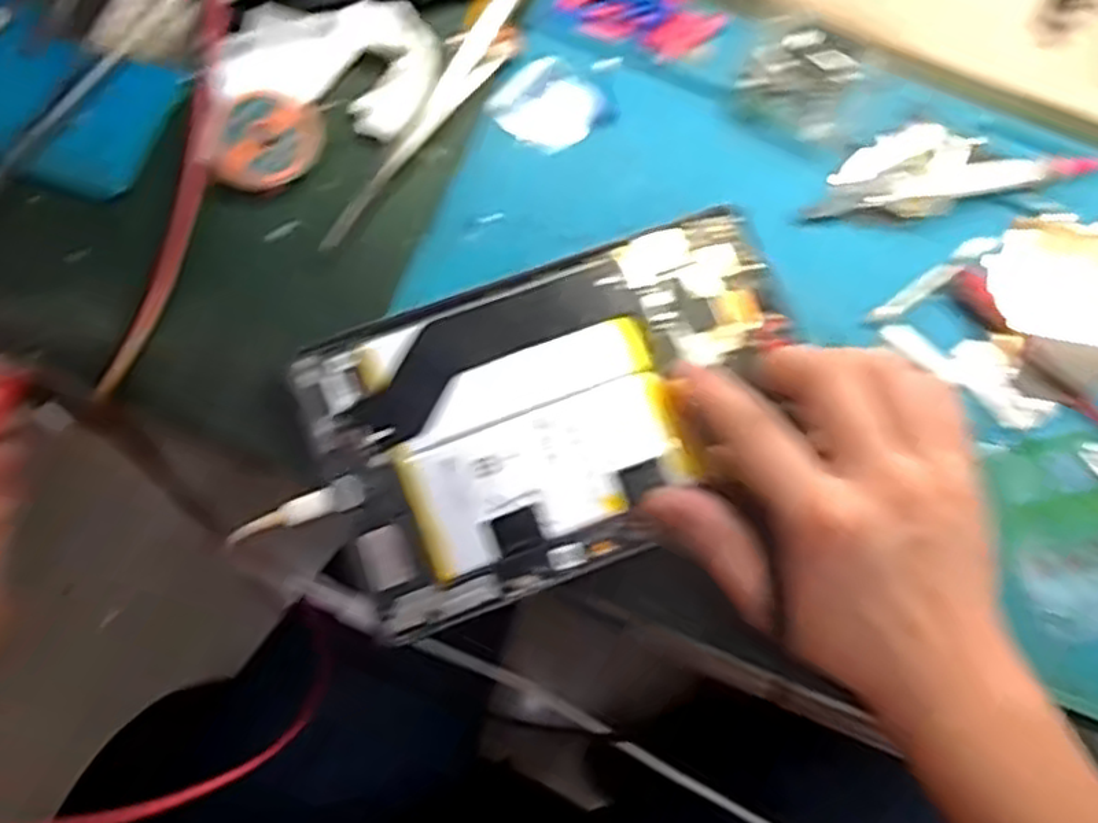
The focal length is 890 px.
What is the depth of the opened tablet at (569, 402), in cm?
36.7
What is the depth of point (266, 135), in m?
0.392
